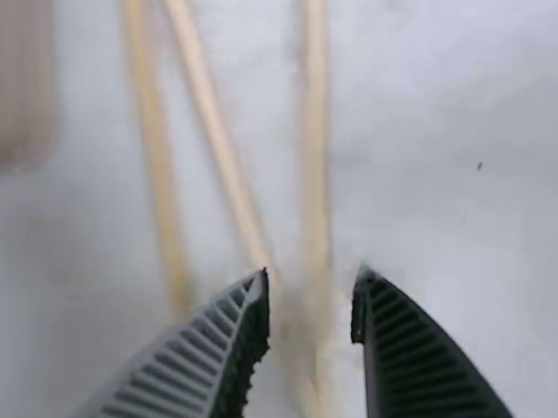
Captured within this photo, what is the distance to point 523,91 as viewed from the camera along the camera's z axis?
0.12 m

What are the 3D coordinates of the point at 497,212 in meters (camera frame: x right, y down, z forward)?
(0.059, 0.001, 0.135)

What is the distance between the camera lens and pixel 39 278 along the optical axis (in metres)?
0.16

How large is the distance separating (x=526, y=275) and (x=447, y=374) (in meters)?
0.06

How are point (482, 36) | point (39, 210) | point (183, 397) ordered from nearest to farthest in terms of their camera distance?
1. point (183, 397)
2. point (482, 36)
3. point (39, 210)

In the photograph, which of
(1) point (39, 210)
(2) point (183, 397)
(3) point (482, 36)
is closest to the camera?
(2) point (183, 397)

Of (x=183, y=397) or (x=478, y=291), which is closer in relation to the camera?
(x=183, y=397)

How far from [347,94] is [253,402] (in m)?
0.10

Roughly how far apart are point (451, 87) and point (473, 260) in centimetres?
4.8

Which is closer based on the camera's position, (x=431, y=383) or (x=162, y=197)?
(x=431, y=383)

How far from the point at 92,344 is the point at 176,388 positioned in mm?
83

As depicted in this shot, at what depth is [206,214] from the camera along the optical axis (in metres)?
0.15

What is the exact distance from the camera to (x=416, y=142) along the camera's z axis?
133 millimetres

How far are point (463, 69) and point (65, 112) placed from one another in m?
0.11

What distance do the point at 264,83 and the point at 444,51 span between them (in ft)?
0.15

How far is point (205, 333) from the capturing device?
0.11 metres

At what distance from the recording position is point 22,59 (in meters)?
0.13

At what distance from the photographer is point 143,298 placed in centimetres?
15.6

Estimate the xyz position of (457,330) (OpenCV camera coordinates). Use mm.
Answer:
(52, 35, 146)

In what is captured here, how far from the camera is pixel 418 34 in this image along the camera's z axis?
0.410ft

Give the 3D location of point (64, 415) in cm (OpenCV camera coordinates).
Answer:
(-7.1, 6.9, 17.3)

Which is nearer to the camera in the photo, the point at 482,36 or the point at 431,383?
the point at 431,383

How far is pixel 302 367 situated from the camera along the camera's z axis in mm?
157
